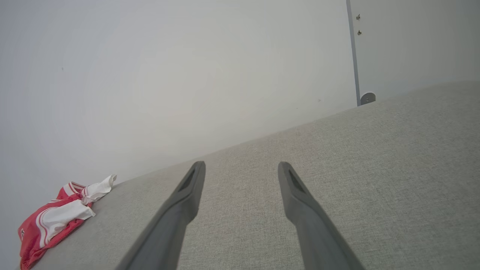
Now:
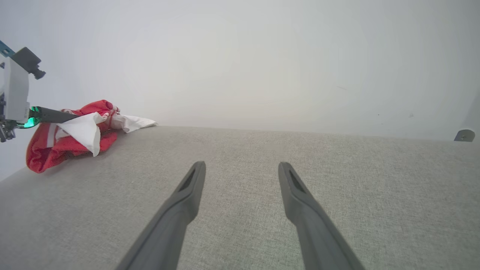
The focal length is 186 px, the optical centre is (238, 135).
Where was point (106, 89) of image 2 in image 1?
[76, 164]
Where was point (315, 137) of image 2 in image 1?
[246, 144]
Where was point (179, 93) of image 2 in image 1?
[142, 144]
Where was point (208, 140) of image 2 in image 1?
[173, 176]
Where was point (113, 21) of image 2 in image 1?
[64, 106]
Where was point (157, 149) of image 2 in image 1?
[136, 198]
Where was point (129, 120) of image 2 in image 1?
[102, 184]
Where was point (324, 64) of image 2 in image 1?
[242, 86]
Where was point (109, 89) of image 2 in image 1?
[79, 162]
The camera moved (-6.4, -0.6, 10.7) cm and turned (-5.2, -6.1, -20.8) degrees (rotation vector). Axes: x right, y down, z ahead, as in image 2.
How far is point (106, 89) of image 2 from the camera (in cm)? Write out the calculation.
Match in image 1: (76, 164)
Lens distortion: small
Without the rotation = (76, 164) rotated by (5.2, 6.1, 20.8) degrees = (110, 94)
Parallax in y = 94 - 89 = 5 px, too small to triangulate
Depth by eye: about 68.9 cm
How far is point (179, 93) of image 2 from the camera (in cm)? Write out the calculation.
Match in image 1: (142, 144)
Lens distortion: small
Without the rotation = (142, 144) rotated by (5.2, 6.1, 20.8) degrees = (171, 98)
Parallax in x = 171 - 179 = -8 px, too small to triangulate
Depth by eye: about 58.0 cm
